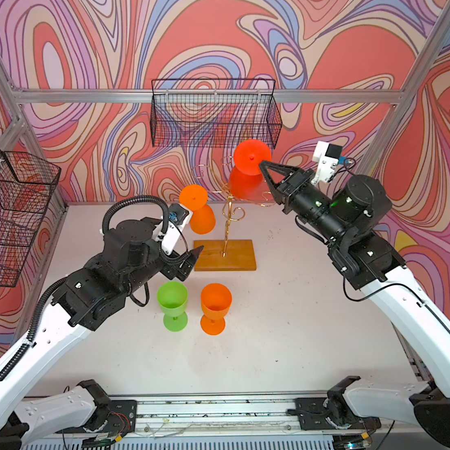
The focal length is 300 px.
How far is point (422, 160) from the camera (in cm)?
87.1
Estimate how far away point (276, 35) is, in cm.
83.7
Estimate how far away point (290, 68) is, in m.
0.901
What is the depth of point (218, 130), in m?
1.050
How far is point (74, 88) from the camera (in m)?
0.923
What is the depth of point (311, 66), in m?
0.890
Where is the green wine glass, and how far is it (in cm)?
(173, 294), 83.7 cm
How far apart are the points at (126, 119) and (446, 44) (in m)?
0.942
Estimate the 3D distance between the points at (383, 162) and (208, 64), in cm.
70.4
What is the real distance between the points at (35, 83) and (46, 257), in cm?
58.9
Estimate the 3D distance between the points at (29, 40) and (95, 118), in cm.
26.4
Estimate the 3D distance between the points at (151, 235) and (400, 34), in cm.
92.5
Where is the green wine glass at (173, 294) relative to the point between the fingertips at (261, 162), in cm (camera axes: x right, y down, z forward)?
-19.0, 31.4, 24.2
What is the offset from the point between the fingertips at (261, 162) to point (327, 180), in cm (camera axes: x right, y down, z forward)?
11.2, 4.1, -4.2
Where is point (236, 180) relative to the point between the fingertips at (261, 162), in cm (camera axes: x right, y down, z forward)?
-3.1, 1.4, 13.0
